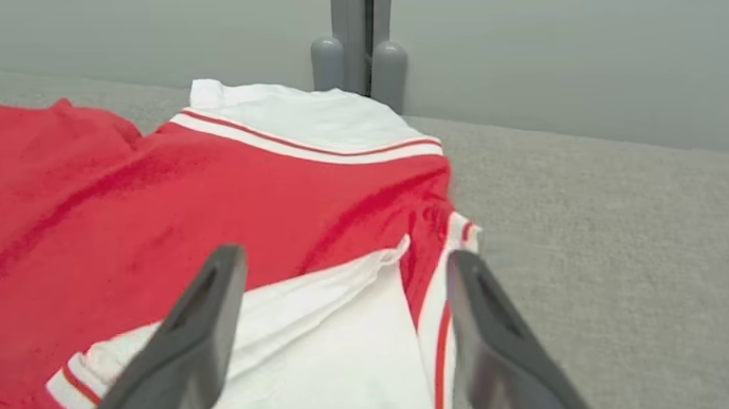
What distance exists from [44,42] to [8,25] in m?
0.049

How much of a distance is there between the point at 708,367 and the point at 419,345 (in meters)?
0.120

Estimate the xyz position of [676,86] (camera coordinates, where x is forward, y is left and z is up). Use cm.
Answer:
(54.5, -32.2, 12.2)

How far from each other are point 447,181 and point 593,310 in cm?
9.5

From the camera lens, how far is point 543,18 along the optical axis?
1.717ft

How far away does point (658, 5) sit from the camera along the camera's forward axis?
489mm

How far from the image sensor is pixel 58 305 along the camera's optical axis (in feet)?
0.732

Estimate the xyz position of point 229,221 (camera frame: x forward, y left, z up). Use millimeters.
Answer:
(258, 68, -8)

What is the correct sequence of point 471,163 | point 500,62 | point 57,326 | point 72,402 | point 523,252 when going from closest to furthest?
point 72,402, point 57,326, point 523,252, point 471,163, point 500,62

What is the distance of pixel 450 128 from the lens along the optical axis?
1.098ft

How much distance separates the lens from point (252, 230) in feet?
0.832

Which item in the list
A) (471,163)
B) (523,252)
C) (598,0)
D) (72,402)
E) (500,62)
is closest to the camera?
(72,402)

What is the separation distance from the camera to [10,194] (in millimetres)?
272

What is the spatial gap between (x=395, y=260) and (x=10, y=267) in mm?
182

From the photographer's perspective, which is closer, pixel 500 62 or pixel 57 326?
pixel 57 326

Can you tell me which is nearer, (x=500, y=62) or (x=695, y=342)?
(x=695, y=342)

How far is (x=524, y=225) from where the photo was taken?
10.29 inches

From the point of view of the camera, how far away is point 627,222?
26.6 cm

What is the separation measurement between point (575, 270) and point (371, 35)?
1.407 feet

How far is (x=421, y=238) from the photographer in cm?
24.4

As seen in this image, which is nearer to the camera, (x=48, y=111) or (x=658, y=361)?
(x=658, y=361)

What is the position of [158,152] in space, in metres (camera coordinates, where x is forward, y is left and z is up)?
(0.281, 0.113, 0.028)
